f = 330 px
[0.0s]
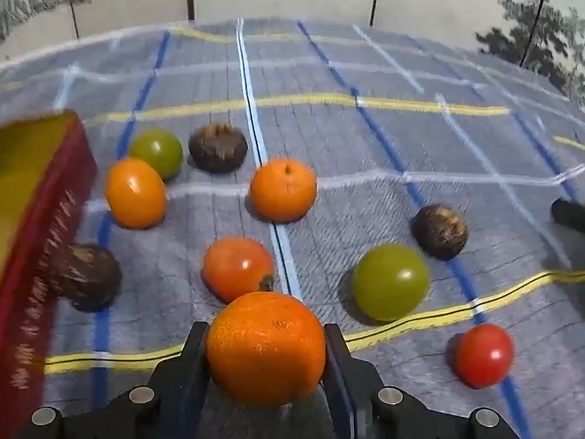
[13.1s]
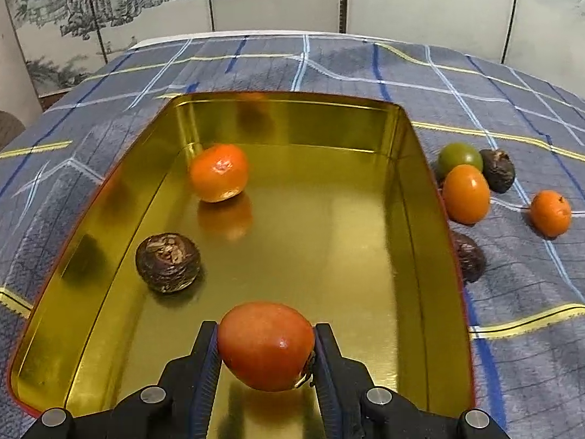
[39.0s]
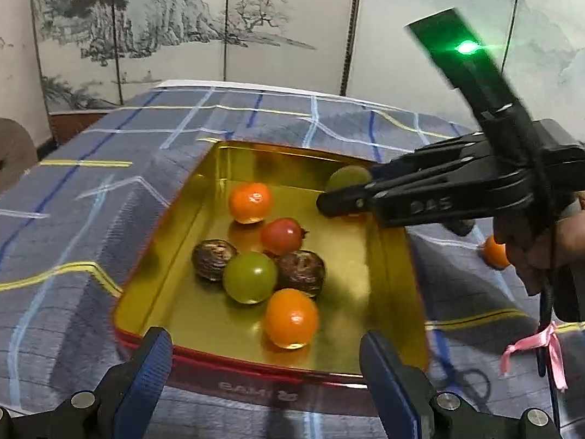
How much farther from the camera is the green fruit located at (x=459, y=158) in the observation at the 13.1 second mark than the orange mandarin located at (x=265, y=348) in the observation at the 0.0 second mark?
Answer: 11.1 cm
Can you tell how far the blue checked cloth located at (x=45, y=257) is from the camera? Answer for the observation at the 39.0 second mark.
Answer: about 23.2 cm
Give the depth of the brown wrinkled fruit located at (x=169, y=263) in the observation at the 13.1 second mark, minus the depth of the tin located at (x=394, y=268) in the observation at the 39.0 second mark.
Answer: -8.0 cm
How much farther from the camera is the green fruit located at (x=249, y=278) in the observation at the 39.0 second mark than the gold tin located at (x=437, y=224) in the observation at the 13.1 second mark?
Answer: 7.7 cm
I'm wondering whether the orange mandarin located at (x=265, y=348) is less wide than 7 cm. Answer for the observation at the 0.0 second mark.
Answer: yes
